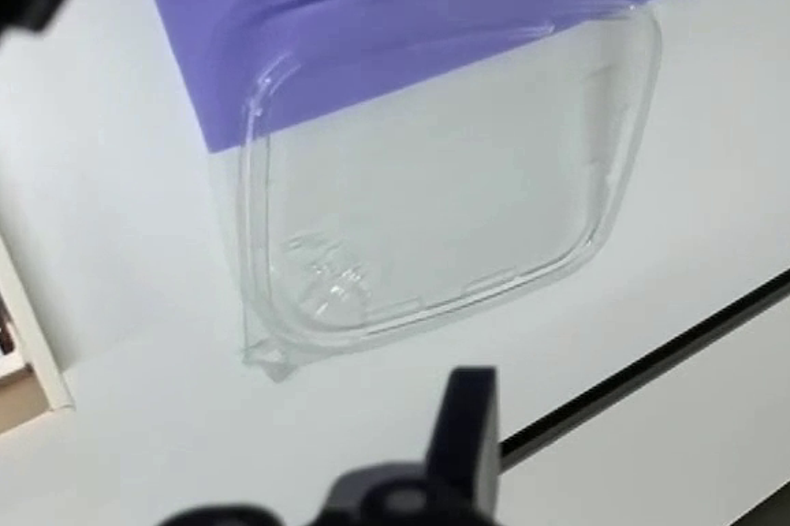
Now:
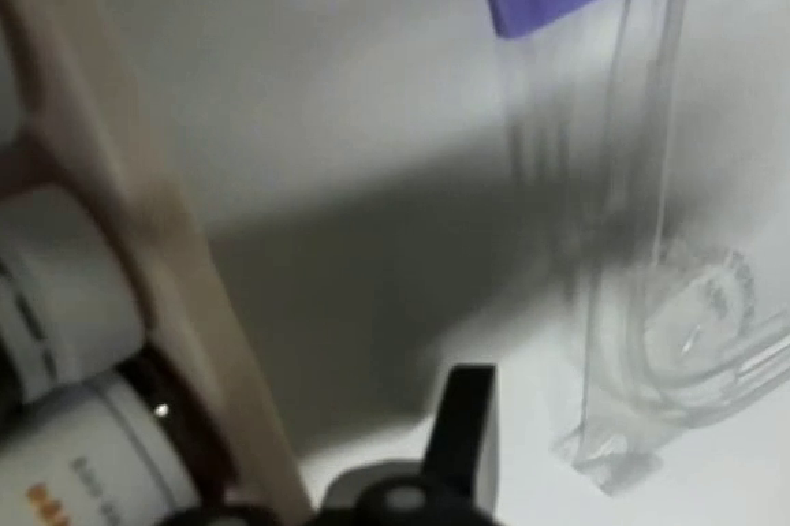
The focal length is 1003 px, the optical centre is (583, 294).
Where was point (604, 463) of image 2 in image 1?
[262, 364]
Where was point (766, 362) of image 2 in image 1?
[399, 327]
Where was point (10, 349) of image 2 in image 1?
out of view
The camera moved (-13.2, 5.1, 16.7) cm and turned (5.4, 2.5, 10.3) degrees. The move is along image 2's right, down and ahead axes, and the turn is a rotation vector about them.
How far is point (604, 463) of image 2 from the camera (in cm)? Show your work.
Match in image 1: (262, 364)
Lens distortion: small
With the camera's turn undone = (262, 364) rotated by (-5.4, -2.5, -10.3) degrees = (235, 523)
Disparity in x = 235 - 604 = -369 px
Pixels from centre = 235 - 583 = -348 px
Depth = (focal length * move right - pixels from centre * move ahead) / disparity = (1003 * (-13.2) - (-348) * 16.7) / (-369) = (-13239.6 - (-5811.6)) / (-369) = -7428 / (-369) = 20.1 cm
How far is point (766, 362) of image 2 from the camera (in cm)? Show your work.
Match in image 1: (399, 327)
Lens distortion: small
With the camera's turn undone = (399, 327) rotated by (-5.4, -2.5, -10.3) degrees = (369, 460)
Disparity in x = 369 - 766 = -397 px
Pixels from centre = 369 - 583 = -214 px
Depth = (focal length * move right - pixels from centre * move ahead) / disparity = (1003 * (-13.2) - (-214) * 16.7) / (-397) = (-13239.6 - (-3573.8)) / (-397) = -9665.8 / (-397) = 24.3 cm
